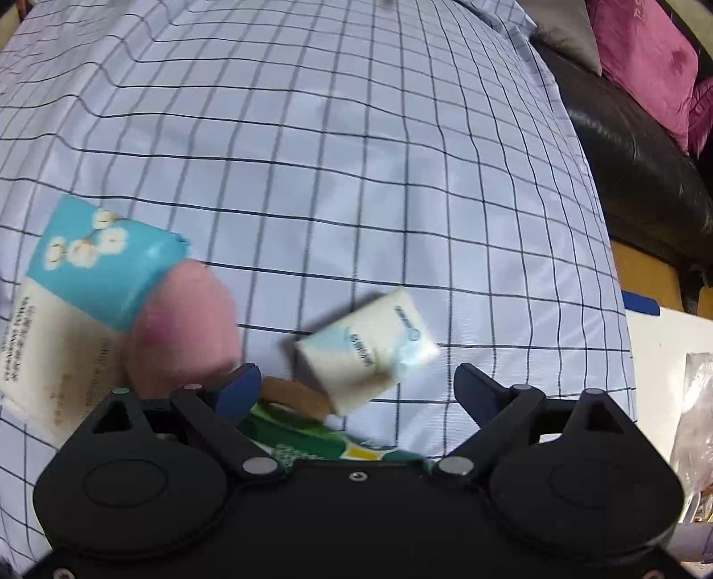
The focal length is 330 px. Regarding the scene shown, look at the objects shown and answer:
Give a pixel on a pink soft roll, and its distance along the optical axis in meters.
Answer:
(182, 321), 0.129 meters

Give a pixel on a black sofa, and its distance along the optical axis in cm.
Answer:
[624,156], 48.5 cm

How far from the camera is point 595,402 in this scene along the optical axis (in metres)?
0.08

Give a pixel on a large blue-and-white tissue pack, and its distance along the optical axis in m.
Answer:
[103,263], 0.139 m

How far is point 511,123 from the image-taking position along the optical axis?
0.30 metres

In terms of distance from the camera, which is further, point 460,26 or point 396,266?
point 460,26

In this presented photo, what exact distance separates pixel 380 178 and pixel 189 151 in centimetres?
14.6

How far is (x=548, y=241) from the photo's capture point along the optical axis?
25.7cm

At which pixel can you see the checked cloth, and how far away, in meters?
[356,156], 0.239 meters

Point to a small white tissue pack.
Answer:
[369,348]

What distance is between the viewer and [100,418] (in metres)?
0.07

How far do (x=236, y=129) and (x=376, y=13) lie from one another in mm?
274

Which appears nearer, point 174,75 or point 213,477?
point 213,477

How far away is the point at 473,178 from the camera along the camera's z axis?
0.26 m

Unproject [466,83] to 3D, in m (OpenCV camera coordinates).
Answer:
(0.117, -0.229, 0.302)

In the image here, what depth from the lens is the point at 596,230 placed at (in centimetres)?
29.3

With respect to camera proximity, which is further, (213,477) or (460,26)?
(460,26)

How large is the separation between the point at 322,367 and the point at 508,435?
0.12m

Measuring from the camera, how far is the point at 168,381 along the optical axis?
130mm

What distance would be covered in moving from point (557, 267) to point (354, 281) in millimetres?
178

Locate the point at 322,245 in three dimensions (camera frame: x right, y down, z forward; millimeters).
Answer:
(-25, -31, 222)

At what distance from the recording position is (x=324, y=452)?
148 mm
